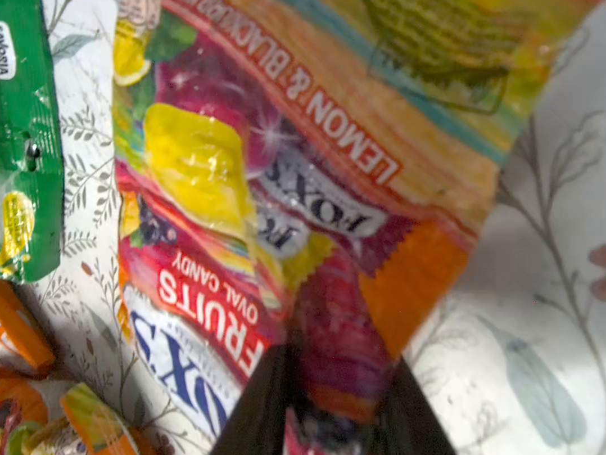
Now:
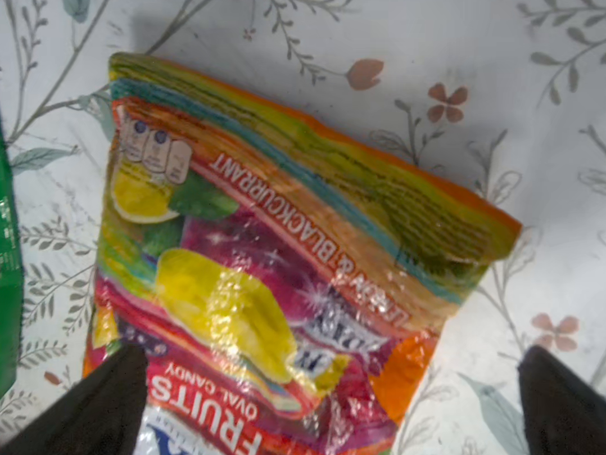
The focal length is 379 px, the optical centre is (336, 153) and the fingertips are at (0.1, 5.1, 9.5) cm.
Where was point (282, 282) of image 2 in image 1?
[235, 118]
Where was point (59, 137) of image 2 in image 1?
[85, 22]
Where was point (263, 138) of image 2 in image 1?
out of view
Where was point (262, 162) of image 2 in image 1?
out of view
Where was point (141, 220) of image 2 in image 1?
[128, 81]
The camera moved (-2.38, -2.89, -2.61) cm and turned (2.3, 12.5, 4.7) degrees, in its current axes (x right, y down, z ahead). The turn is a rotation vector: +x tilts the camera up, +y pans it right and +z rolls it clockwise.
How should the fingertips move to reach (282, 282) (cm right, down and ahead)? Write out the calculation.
In image 1: (235, 118)
Lens distortion: small
With the camera's turn undone = (235, 118) rotated by (-2.3, -12.5, -4.7) degrees = (138, 144)
Disparity in x = 138 − 282 = -144 px
Pixels from centre = 138 − 336 = -198 px
Depth = (focal length × move right − pixels from centre × move ahead) / disparity = (379 × (-2.38) − (-198) × (-2.61)) / (-144) = (-902.02 − 516.78) / (-144) = -1418.8 / (-144) = 9.9 cm
Right of the camera ≈ -1.4 cm
Down from the camera ≈ 3.1 cm
Offset = (right, down, depth) − fingertips = (-1.4, 3.1, 9.9) − (0.1, 5.1, 9.5) = (-1.5, -2.0, 0.4) cm
Would the fingertips close on that exact spot? maybe
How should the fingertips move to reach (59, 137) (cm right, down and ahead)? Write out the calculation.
In image 1: (85, 22)
Lens distortion: small
With the camera's turn undone = (85, 22) rotated by (-2.3, -12.5, -4.7) degrees = (-64, 43)
Disparity in x = -64 − 59 = -123 px
Pixels from centre = -64 − 336 = -400 px
Depth = (focal length × move right − pixels from centre × move ahead) / disparity = (379 × (-2.38) − (-400) × (-2.61)) / (-123) = (-902.02 − 1044) / (-123) = -1946.02 / (-123) = 15.8 cm
Right of the camera = (x − centre x) × depth / focal length = (59 − 336) × 15.8 / 379 = -11.5 cm
Down from the camera = (y − centre y) × depth / focal length = (137 − 153) × 15.8 / 379 = -0.7 cm
Offset = (right, down, depth) − fingertips = (-11.5, -0.7, 15.8) − (0.1, 5.1, 9.5) = (-11.6, -5.8, 6.3) cm
Would the fingertips close on that exact spot? no
